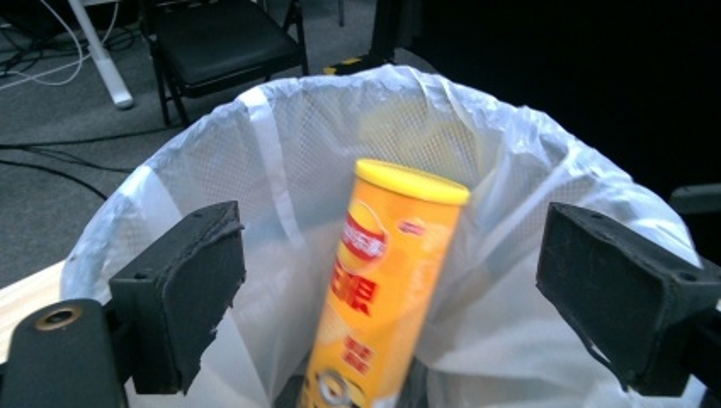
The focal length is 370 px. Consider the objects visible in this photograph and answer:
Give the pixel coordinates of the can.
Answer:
[383, 281]

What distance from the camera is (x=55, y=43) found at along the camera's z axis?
1655 millimetres

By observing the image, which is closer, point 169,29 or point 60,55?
point 169,29

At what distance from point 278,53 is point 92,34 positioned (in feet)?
3.218

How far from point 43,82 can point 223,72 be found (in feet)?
3.468

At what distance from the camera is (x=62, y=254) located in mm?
1070

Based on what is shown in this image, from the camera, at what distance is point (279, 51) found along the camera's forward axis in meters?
1.112

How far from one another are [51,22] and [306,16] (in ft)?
3.721

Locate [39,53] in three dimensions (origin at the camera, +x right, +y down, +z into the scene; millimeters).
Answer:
(-1427, -670, 1637)

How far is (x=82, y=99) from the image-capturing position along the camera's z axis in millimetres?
1486

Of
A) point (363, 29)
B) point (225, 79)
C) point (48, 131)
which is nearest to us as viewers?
point (225, 79)

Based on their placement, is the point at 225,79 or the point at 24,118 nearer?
the point at 225,79

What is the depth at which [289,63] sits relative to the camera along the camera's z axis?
1146 millimetres

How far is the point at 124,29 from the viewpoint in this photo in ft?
5.878

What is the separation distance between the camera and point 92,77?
157.5 centimetres

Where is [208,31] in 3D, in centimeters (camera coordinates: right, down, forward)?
(-46.7, -53.3, 113.5)

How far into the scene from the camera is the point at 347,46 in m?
1.771

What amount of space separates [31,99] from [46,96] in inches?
2.00
